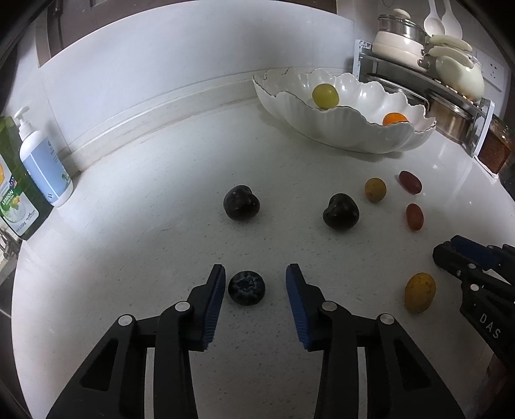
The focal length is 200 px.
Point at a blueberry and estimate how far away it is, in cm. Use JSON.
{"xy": [246, 288], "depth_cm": 11.1}
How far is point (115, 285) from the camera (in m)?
0.126
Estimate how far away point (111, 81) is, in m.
0.209
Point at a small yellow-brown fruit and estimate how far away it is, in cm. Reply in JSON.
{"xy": [375, 190], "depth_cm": 15.3}
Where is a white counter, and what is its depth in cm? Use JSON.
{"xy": [135, 231], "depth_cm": 16.0}
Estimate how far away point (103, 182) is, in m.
0.223
